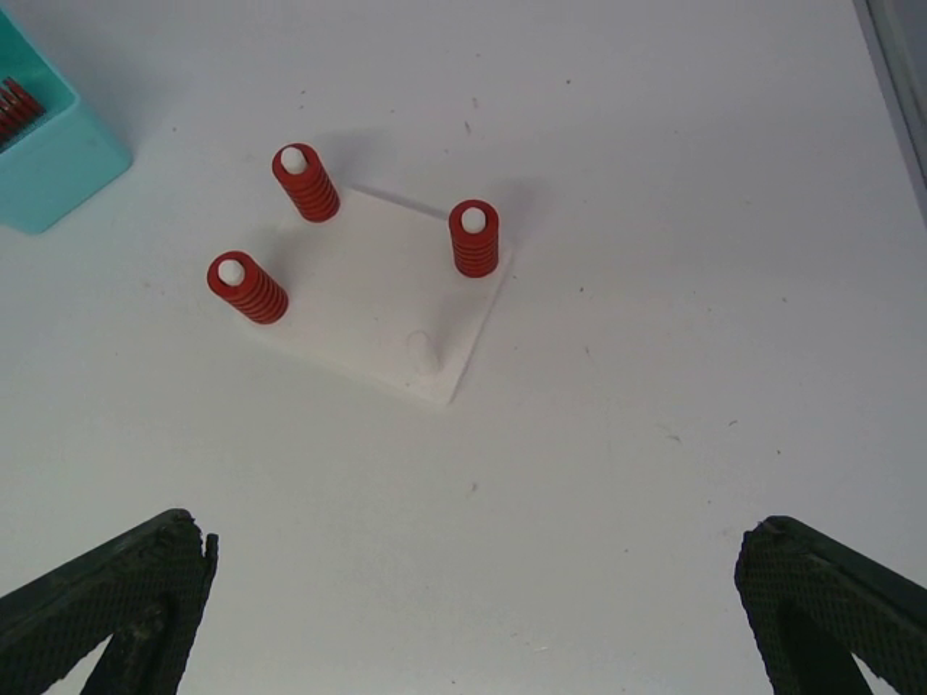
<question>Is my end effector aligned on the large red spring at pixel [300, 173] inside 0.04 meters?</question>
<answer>nope</answer>
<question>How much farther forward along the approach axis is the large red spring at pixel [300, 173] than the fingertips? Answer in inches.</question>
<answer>11.7 inches</answer>
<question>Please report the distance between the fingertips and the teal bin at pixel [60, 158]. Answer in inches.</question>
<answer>17.0 inches</answer>
